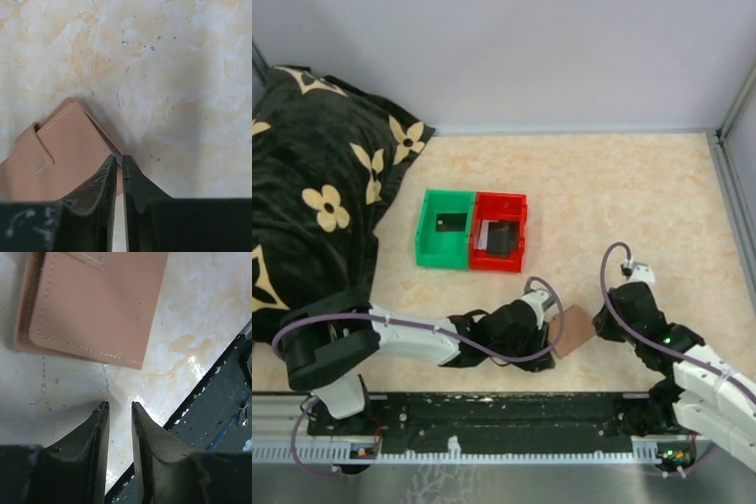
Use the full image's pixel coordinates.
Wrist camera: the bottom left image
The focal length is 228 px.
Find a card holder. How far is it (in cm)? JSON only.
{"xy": [93, 304], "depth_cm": 11.3}
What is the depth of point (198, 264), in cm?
17.2
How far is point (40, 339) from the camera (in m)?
0.102
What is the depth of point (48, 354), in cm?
12.6
